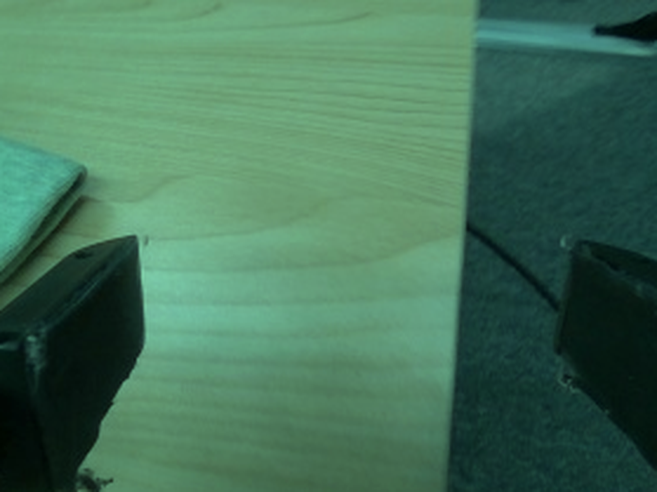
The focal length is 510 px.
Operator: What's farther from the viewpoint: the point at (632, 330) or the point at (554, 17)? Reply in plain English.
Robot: The point at (554, 17) is deeper.
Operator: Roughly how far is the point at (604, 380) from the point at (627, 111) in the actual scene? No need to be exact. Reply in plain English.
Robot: roughly 119 cm
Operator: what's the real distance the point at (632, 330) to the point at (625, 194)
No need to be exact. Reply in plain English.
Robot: Around 103 cm.
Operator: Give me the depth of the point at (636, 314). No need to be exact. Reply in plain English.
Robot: Somewhere near 8 cm.
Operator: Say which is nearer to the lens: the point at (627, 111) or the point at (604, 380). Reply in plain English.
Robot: It looks like the point at (604, 380) is nearer.
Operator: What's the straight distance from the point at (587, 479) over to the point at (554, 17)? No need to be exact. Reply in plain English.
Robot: About 105 cm.
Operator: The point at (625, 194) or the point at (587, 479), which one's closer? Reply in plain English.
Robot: The point at (587, 479), I think.
